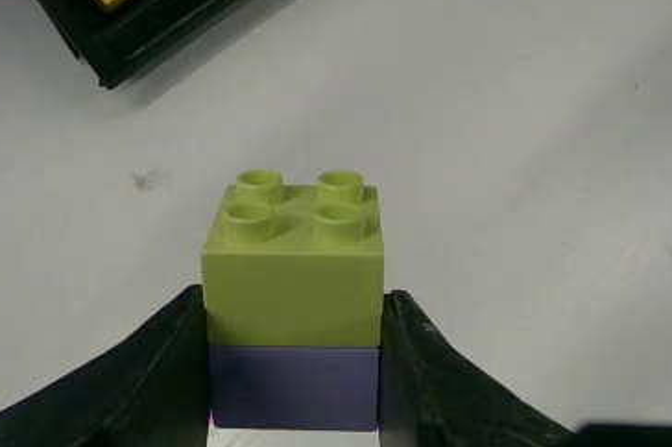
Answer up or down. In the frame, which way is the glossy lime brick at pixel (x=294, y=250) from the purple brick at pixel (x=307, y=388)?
up
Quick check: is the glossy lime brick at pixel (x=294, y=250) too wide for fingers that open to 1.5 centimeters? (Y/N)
Y
